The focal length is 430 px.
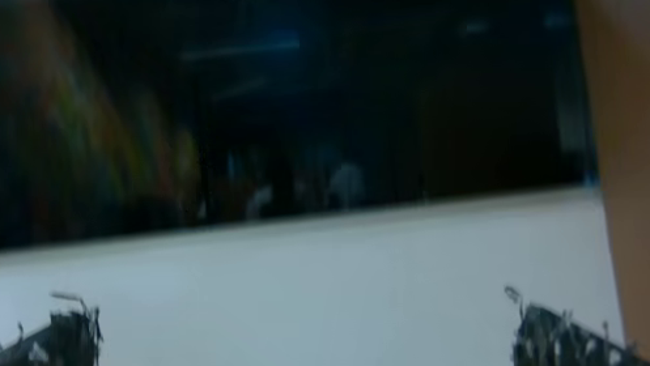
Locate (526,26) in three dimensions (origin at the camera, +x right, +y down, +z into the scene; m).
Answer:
(0.338, -0.263, 0.742)

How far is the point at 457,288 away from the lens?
2.336 ft

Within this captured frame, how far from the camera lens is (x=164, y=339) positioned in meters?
0.656

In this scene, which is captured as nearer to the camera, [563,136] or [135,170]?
[135,170]

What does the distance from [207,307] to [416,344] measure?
34.7cm

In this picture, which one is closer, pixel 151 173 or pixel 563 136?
pixel 151 173

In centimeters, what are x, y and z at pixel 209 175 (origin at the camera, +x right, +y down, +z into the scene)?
(-18.8, -1.1, 68.0)

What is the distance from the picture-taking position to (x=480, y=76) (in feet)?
2.413

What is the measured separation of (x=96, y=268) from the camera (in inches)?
25.63

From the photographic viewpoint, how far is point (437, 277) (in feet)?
2.326

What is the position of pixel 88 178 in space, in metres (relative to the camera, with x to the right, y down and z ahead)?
(-0.382, -0.007, 0.658)

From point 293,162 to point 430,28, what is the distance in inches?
12.68

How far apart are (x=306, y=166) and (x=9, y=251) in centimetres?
49.7

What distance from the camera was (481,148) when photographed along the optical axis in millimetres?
733

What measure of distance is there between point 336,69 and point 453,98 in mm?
201

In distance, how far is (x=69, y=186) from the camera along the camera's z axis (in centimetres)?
65.4

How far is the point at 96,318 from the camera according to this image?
64.7cm

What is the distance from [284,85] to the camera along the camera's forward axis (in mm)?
700

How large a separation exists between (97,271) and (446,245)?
0.569 meters

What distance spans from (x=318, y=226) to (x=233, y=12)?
0.378m

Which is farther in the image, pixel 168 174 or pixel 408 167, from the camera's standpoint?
pixel 408 167
